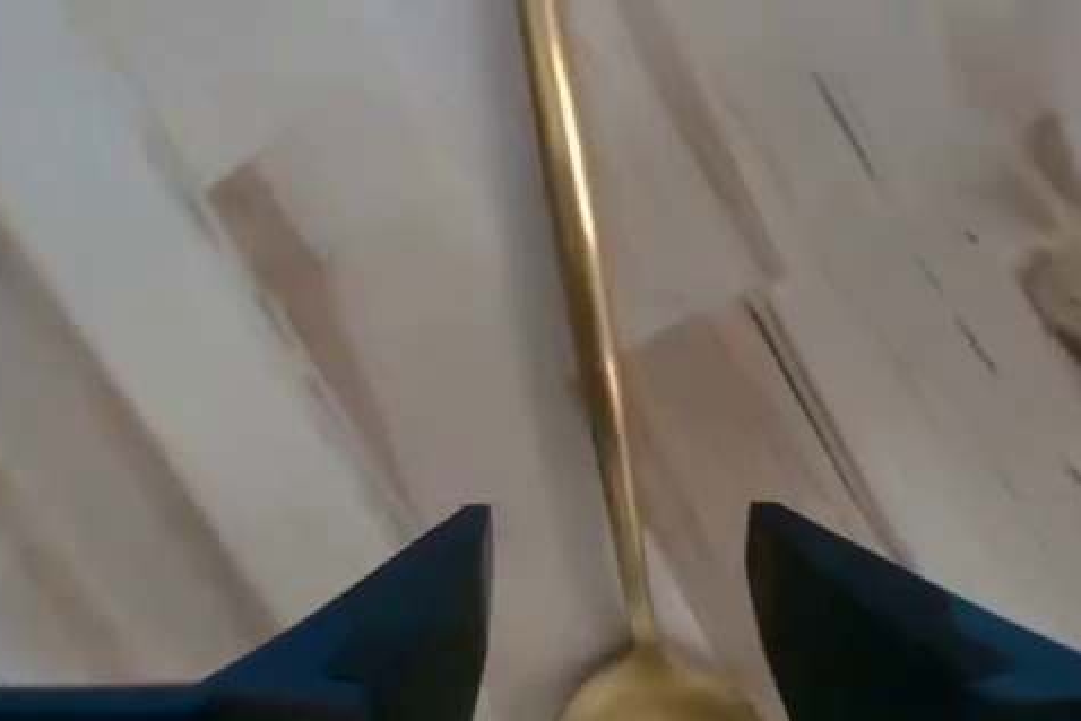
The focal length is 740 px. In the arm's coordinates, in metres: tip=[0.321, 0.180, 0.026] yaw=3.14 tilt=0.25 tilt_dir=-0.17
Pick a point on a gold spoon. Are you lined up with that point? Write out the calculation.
Gold spoon: pixel (602, 385)
Spot straight below the gripper: (658, 447)
Offset right in the image ≈ -0.012 m
Offset up in the image ≈ 0.012 m
Image right, in the arm's axes = (cos(yaw), sin(yaw)) = (cos(3.14), sin(3.14)) = (-1.000, 0.002)
Image up, in the arm's axes = (-sin(yaw), cos(yaw)) = (-0.002, -1.000)
Move = offset right · image right + offset up · image up = -0.012 · (-1.000, 0.002) + 0.012 · (-0.002, -1.000) = (0.012, -0.012) m
Goal = tip + move = (0.321, 0.180) + (0.012, -0.012) = (0.333, 0.168) m
Length of the move = √(0.012² + (-0.012)²) = 0.017 m
Lined up (within 0.02 m)? 0.017 < 0.02, so yes
